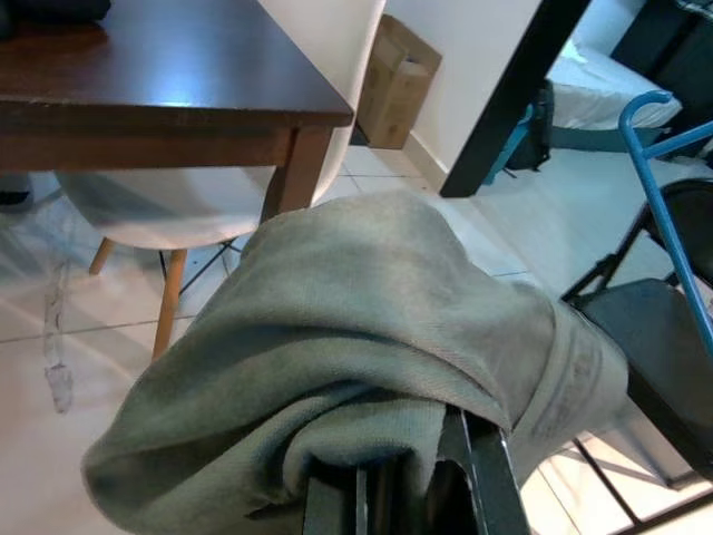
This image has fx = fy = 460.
- The cloth near [334, 357] — depth?
(A) 2.9 cm
(B) 7.6 cm
(C) 12.2 cm
(D) 4.7 cm
- (B) 7.6 cm
- Can you tell how much farther the camera is from the spot at pixel [518, 380] than from the spot at pixel [430, 356]?
(A) 1.3 cm
(B) 2.4 cm
- (B) 2.4 cm
- I need the actual distance from the cloth near [334, 357] to the spot at pixel [355, 455], not the on-screen one.
- 1.6 cm
- Length of the straight line joining the spot at pixel [518, 380] and the spot at pixel [80, 330]?
(A) 68.6 cm
(B) 194.1 cm
(C) 115.4 cm
- (C) 115.4 cm
- How far from the camera would you say the spot at pixel [80, 330] is?
(A) 190.5 cm
(B) 351.1 cm
(C) 103.4 cm
(D) 56.1 cm
- (C) 103.4 cm
- what is distance of the spot at pixel [37, 114] to the camera
(A) 35.1 cm
(B) 18.1 cm
- (A) 35.1 cm
